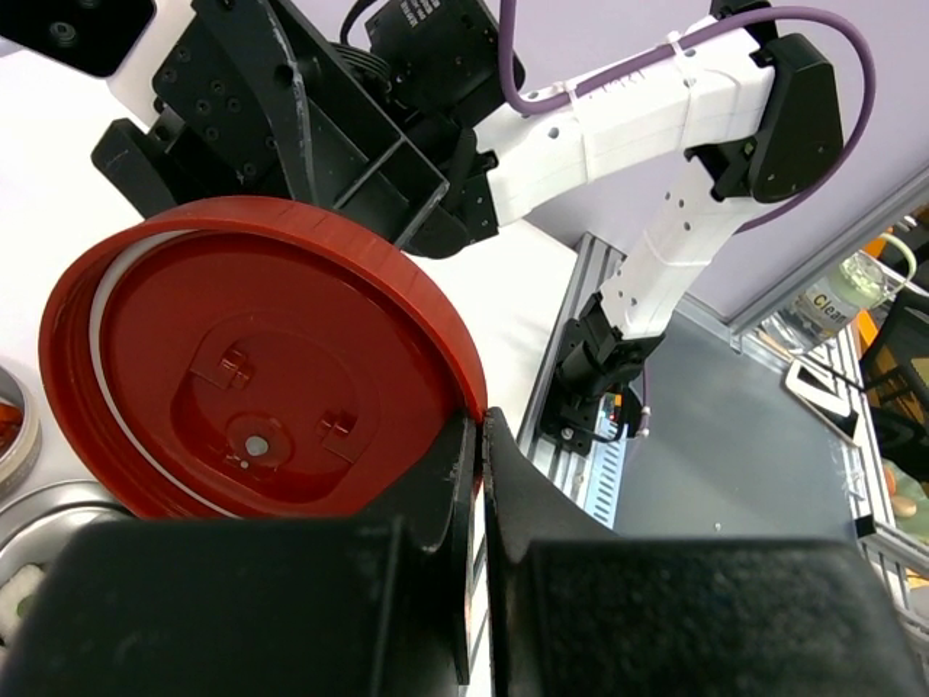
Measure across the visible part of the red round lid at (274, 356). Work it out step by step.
Physical size ≈ 11.2 cm
Edge pixels: (40, 360), (476, 354)
Size in pixels = sqrt((476 - 40)^2 + (360 - 354)^2) = 436 px
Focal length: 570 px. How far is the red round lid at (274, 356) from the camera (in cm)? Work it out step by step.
Distance from the camera = focal length * physical size / size in pixels = 570 * 11.2 / 436 = 14.6 cm
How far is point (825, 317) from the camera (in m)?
0.94
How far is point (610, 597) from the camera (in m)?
0.03
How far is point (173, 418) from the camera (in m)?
0.16
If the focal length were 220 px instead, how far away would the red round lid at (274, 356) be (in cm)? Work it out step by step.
Distance from the camera = focal length * physical size / size in pixels = 220 * 11.2 / 436 = 5.7 cm
